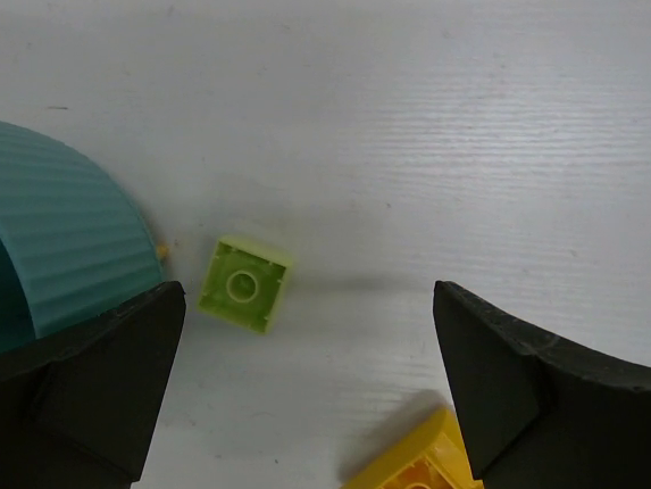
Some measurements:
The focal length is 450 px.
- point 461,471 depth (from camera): 0.18 m
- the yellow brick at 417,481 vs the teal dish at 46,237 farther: the yellow brick
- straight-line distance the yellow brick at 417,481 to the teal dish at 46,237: 0.16 m
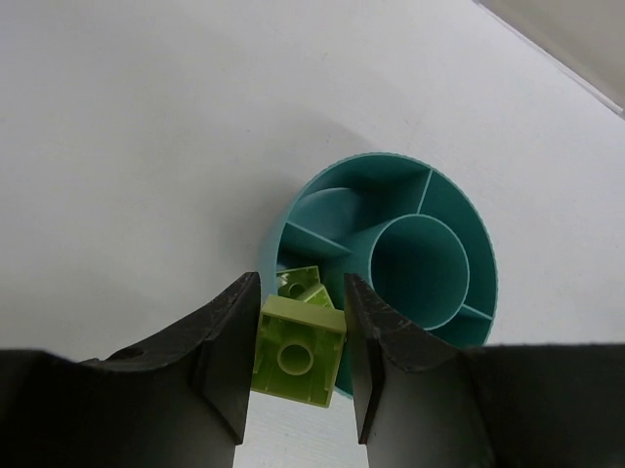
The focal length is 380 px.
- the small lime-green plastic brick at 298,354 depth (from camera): 0.14 m
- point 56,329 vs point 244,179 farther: point 244,179
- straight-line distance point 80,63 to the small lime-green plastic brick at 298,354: 0.27 m
